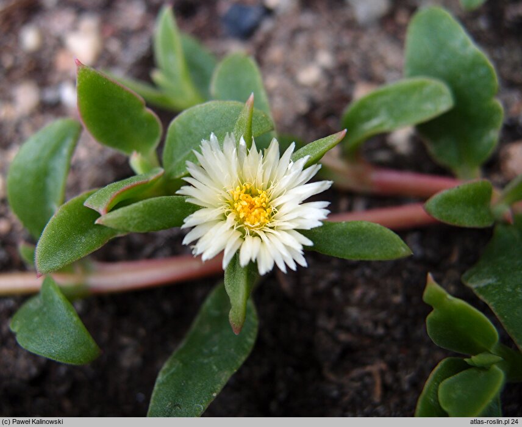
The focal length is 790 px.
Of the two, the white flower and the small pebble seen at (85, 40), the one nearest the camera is the white flower.
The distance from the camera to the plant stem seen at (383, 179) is 91 mm.
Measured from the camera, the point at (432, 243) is 91 mm away.
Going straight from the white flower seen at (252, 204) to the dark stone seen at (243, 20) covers 38 mm.
